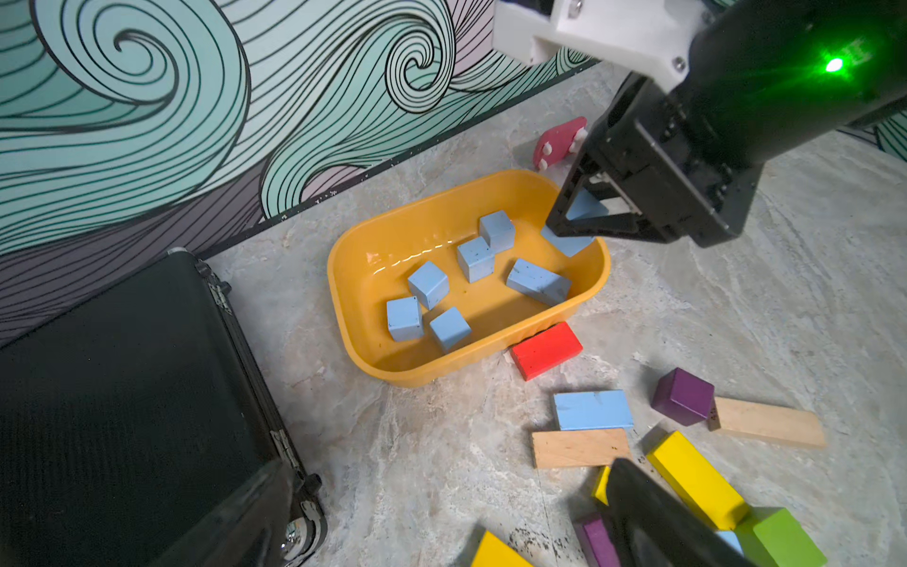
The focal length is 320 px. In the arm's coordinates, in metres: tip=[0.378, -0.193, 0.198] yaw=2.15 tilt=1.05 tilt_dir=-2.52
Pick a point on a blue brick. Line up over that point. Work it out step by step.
Blue brick: at (404, 312)
Spot straight below the gripper: (467, 493)
Offset right in the picture ≈ -0.054 m
Offset up in the picture ≈ 0.140 m
Picture right, in the arm's axes = (cos(yaw), sin(yaw)) = (cos(2.15), sin(2.15)) = (-0.547, 0.837)
Picture up, in the arm's axes = (-sin(yaw), cos(yaw)) = (-0.837, -0.547)
Move = offset right × picture right + offset up × picture up = -0.054 × (-0.547, 0.837) + 0.140 × (-0.837, -0.547) = (-0.088, -0.122) m
New position = tip + move = (0.378, -0.193) + (-0.088, -0.122) = (0.290, -0.315) m
Length of the move = √((-0.088)² + (-0.122)²) = 0.150 m
Lined up already (within 0.02 m)? 0.150 ≥ 0.02, so no
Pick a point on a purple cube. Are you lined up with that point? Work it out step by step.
Purple cube: at (685, 394)
Spot straight below the gripper: (467, 493)
Offset right in the picture ≈ 0.178 m
Offset up in the picture ≈ 0.062 m
Picture right, in the arm's axes = (cos(yaw), sin(yaw)) = (cos(2.15), sin(2.15)) = (-0.547, 0.837)
Picture up, in the arm's axes = (-sin(yaw), cos(yaw)) = (-0.837, -0.547)
Move = offset right × picture right + offset up × picture up = 0.178 × (-0.547, 0.837) + 0.062 × (-0.837, -0.547) = (-0.149, 0.115) m
New position = tip + move = (0.378, -0.193) + (-0.149, 0.115) = (0.229, -0.078) m
Length of the move = √((-0.149)² + 0.115²) = 0.188 m
Lined up (within 0.02 m)? 0.188 ≥ 0.02, so no
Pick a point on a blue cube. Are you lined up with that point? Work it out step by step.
Blue cube: at (430, 284)
Spot straight below the gripper: (467, 493)
Offset right in the picture ≈ -0.031 m
Offset up in the picture ≈ 0.168 m
Picture right, in the arm's axes = (cos(yaw), sin(yaw)) = (cos(2.15), sin(2.15)) = (-0.547, 0.837)
Picture up, in the arm's axes = (-sin(yaw), cos(yaw)) = (-0.837, -0.547)
Move = offset right × picture right + offset up × picture up = -0.031 × (-0.547, 0.837) + 0.168 × (-0.837, -0.547) = (-0.124, -0.118) m
New position = tip + move = (0.378, -0.193) + (-0.124, -0.118) = (0.254, -0.311) m
Length of the move = √((-0.124)² + (-0.118)²) = 0.171 m
Lined up (within 0.02 m)? 0.171 ≥ 0.02, so no
